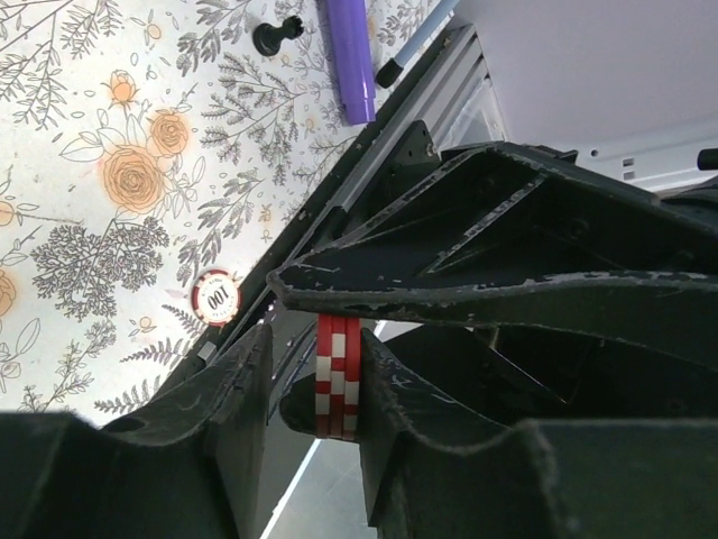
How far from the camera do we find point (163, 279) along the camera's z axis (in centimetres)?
30.8

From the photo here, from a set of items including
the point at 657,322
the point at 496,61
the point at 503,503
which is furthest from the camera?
the point at 496,61

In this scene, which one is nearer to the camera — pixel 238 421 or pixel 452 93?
pixel 238 421

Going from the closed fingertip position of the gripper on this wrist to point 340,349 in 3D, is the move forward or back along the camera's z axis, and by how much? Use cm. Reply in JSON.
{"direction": "back", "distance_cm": 2.6}

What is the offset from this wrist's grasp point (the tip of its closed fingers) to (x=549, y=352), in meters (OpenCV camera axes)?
(0.076, 0.006, 0.011)

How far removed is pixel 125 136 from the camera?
28.6 cm

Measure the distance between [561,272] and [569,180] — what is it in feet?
0.08

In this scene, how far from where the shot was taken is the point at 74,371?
10.33 inches

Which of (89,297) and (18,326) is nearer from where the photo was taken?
(18,326)

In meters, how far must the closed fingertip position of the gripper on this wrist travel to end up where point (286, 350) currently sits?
0.26

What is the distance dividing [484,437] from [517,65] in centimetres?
70.9

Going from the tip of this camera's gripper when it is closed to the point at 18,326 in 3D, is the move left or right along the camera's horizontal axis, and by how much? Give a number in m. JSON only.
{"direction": "left", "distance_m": 0.166}

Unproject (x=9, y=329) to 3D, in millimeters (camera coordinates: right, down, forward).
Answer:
(-184, 32, 237)

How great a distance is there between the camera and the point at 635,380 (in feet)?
0.46

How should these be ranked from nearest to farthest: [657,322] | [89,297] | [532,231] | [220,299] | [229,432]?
[229,432], [657,322], [532,231], [89,297], [220,299]

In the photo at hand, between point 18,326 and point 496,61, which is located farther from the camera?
point 496,61

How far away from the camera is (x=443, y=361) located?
0.545 ft

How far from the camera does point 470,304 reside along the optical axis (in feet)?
0.37

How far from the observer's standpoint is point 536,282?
11.0 cm

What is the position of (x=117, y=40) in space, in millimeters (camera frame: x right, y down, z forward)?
(-148, -140, 282)

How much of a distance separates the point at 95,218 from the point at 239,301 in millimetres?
118

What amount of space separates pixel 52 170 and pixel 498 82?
0.62m

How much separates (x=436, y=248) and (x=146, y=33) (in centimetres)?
27.1

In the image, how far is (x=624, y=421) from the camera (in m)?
0.04

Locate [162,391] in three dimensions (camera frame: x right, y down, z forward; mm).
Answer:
(-130, 81, 307)

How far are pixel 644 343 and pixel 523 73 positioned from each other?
663 millimetres

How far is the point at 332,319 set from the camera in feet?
0.40
